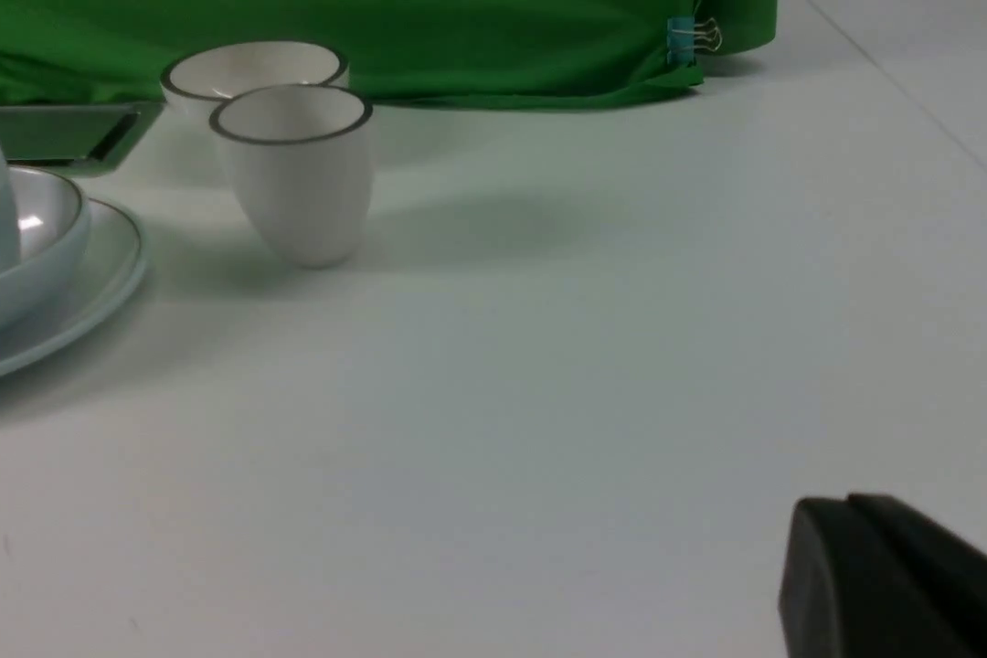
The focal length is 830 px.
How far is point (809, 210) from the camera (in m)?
0.496
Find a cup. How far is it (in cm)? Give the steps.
Position in the image: (302, 176)
Edges: (290, 85), (293, 262)
Span in pixels = sqrt((293 - 290)**2 + (262 - 85)**2) = 177 px
Real span ~ 9.1 cm
Distance = focal length * real span / span in pixels = 830 * 9.1 / 177 = 42.7 cm
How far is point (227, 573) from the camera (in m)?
0.285
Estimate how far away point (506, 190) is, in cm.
51.5
